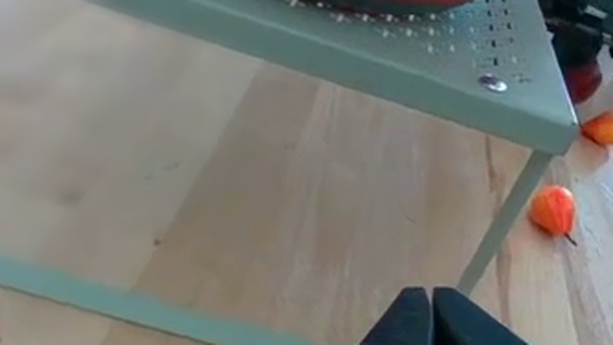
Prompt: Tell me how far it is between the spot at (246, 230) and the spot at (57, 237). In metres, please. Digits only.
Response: 0.093

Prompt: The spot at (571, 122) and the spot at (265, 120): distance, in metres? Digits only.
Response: 0.266

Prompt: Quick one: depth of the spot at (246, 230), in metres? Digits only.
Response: 0.332

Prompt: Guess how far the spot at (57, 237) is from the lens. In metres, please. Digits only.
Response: 0.298

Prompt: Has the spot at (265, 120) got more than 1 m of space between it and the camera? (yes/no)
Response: No.

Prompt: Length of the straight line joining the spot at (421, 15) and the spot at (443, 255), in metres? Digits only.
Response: 0.179

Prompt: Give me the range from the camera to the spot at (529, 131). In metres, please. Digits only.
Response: 0.181

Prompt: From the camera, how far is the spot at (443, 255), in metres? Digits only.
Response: 0.353

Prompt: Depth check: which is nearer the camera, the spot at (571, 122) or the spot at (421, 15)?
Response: spot at (571, 122)

